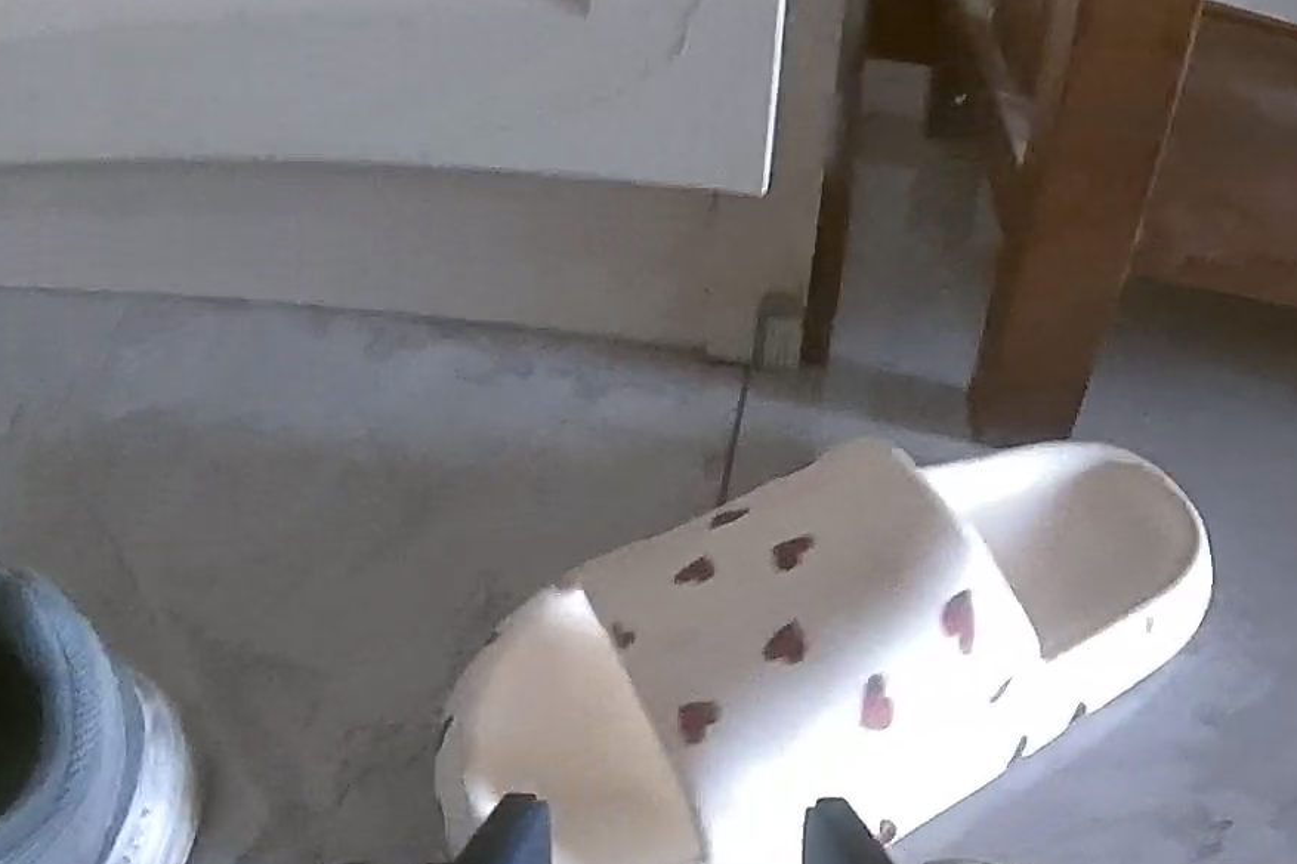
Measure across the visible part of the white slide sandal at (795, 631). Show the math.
Real size ≈ 9.5 cm
Edge pixels: (720, 507), (916, 829)
Apparent size = √((916 - 720)² + (829 - 507)²) = 377 px
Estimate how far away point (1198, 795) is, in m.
0.29
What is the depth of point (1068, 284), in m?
0.34
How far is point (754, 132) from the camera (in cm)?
33.0
